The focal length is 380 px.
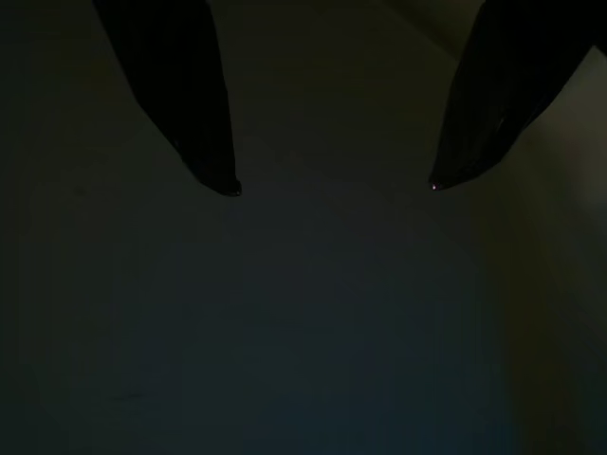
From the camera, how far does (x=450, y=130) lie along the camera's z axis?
3.81 inches

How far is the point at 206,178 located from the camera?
0.318 ft
